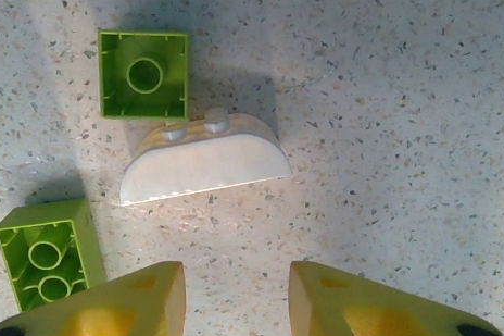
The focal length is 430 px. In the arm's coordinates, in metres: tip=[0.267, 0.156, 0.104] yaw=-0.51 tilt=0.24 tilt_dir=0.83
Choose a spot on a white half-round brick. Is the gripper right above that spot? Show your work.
White half-round brick: at (204, 162)
Where the gripper would land: (226, 182)
Offset right in the image ≈ -0.008 m
Offset up in the image ≈ 0.008 m
Image right, in the arm's axes = (cos(yaw), sin(yaw)) = (cos(-0.51), sin(-0.51)) = (0.873, -0.488)
Image up, in the arm's axes = (-sin(yaw), cos(yaw)) = (0.488, 0.873)
Move = offset right × image right + offset up × image up = -0.008 × (0.873, -0.488) + 0.008 × (0.488, 0.873) = (-0.003, 0.011) m
Goal = tip + move = (0.267, 0.156) + (-0.003, 0.011) = (0.264, 0.167) m
Length of the move = √((-0.003)² + 0.011²) = 0.011 m
Lined up (within 0.02 m)? 0.011 < 0.02, so yes
